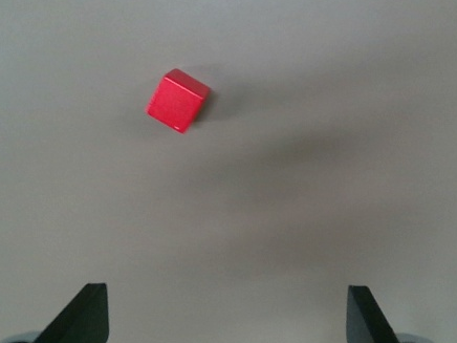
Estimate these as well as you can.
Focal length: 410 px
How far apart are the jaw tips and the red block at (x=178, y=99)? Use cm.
28.7

